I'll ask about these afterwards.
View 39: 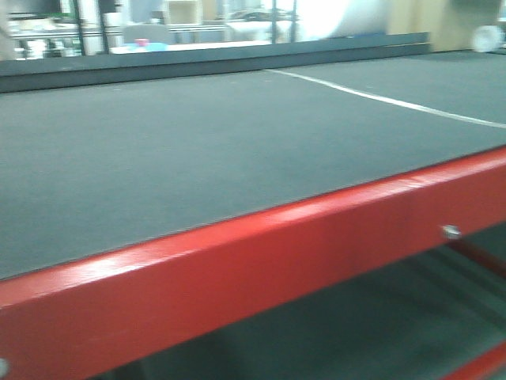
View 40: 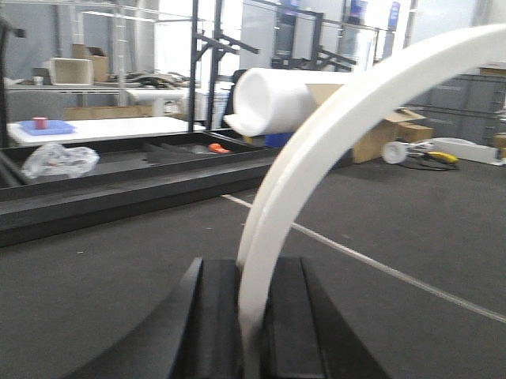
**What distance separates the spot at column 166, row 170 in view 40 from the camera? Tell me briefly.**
118.6 cm from the camera.

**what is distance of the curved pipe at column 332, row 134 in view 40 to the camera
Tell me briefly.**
Roughly 9.8 cm.

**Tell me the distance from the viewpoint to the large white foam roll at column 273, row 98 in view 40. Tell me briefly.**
Somewhere near 165.5 cm.

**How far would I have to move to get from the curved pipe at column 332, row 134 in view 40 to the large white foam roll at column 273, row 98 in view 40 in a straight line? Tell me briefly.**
Close to 158.9 cm.

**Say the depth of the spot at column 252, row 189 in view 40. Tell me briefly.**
Maybe 136.7 cm.

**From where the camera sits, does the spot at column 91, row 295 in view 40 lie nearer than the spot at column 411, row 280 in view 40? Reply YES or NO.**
YES

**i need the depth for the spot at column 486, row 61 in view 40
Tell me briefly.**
It's 9.4 cm away.

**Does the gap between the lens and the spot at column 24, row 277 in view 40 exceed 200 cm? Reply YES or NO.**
NO

